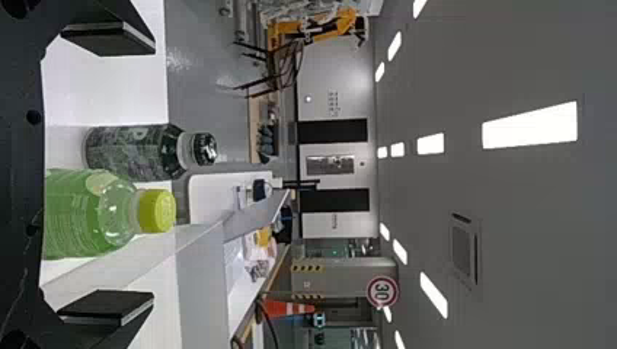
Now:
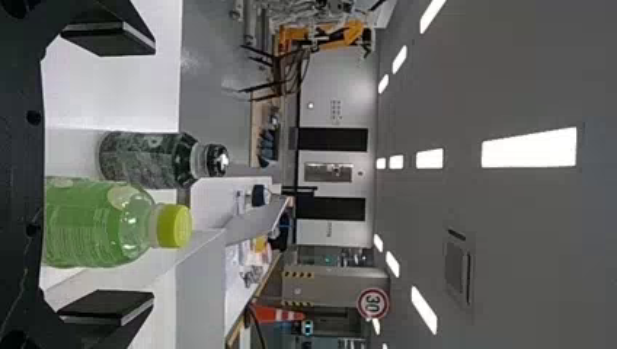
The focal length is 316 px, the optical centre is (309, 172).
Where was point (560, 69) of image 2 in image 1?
[557, 43]
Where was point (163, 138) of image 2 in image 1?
[149, 130]
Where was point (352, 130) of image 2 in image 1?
[351, 120]
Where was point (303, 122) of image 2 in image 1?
[301, 116]
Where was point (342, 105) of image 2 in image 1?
[340, 96]
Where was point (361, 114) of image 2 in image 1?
[359, 104]
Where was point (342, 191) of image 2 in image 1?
[345, 182]
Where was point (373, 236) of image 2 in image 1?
[379, 225]
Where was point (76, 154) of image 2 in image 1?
[60, 150]
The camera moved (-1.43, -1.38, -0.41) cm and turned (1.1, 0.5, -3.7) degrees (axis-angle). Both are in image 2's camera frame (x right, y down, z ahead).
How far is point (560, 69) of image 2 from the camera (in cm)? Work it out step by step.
Same point in image 1: (557, 43)
Lens distortion: small
Corrected for the turn = (557, 43) rotated by (-1.1, -0.5, 3.7) degrees = (558, 67)
Disparity in x = 558 - 560 = -2 px, too small to triangulate
Depth ≈ 189.4 cm
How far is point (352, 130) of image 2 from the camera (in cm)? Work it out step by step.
Same point in image 1: (351, 120)
Lens distortion: small
Corrected for the turn = (351, 120) rotated by (-1.1, -0.5, 3.7) degrees = (351, 129)
Disparity in x = 351 - 352 = -1 px, too small to triangulate
Depth ≈ 743.8 cm
